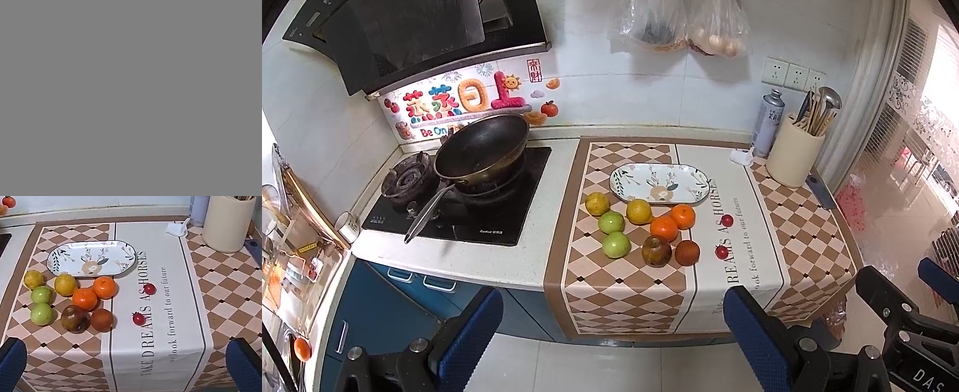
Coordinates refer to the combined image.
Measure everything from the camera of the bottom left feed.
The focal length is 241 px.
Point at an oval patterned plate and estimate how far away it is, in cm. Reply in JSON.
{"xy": [91, 258], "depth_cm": 75.9}
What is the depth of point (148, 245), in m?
0.805
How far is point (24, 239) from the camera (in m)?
0.869
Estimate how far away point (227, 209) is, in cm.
66.1
